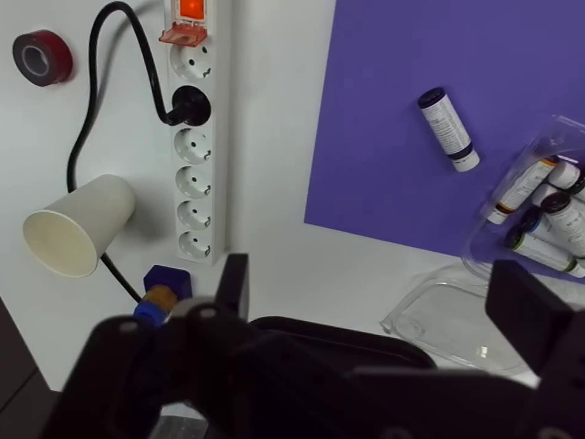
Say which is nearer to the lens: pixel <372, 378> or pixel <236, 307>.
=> Pixel <372, 378>
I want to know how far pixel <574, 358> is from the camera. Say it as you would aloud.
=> Nine centimetres
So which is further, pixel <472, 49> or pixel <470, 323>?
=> Pixel <470, 323>
